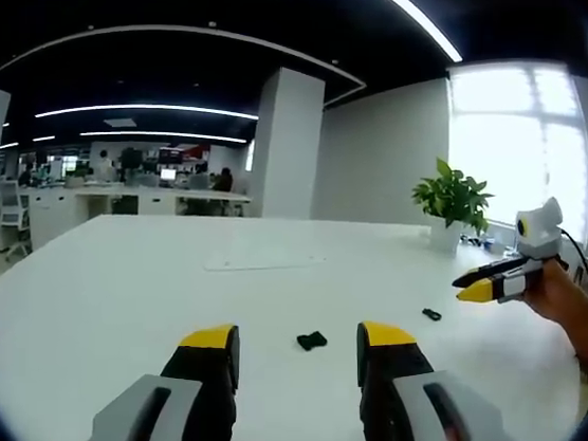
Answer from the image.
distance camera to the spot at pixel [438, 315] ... 26.4 centimeters
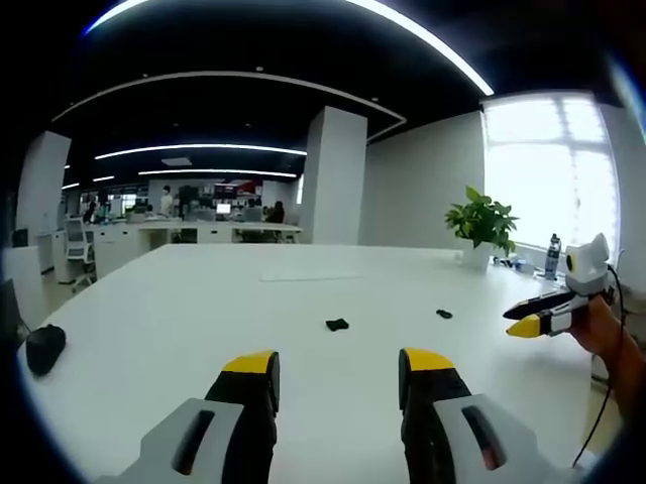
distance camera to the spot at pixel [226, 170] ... 459.8 centimeters
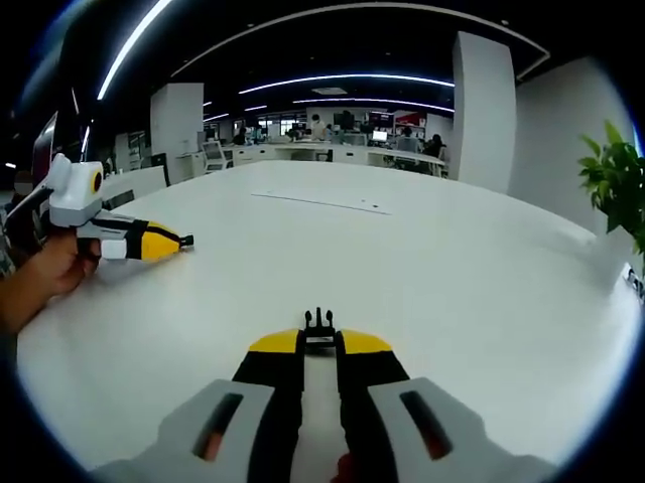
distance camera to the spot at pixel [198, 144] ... 320.3 centimeters
